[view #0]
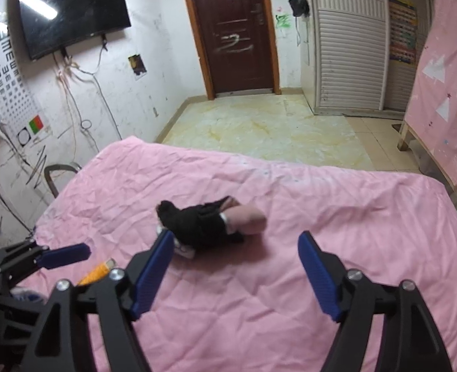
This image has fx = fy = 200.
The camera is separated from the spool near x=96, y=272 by 15.4 centimeters.
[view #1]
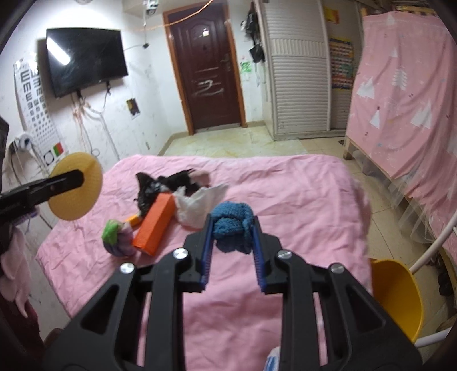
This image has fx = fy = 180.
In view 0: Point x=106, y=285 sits 6.5 centimeters from the camera.
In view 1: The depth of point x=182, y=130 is 263.6 centimeters.
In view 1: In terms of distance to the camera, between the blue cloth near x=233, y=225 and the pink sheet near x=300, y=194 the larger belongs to the pink sheet.
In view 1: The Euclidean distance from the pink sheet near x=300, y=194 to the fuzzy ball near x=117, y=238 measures 25.0 centimeters.
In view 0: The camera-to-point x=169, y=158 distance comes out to 27.0 centimeters.
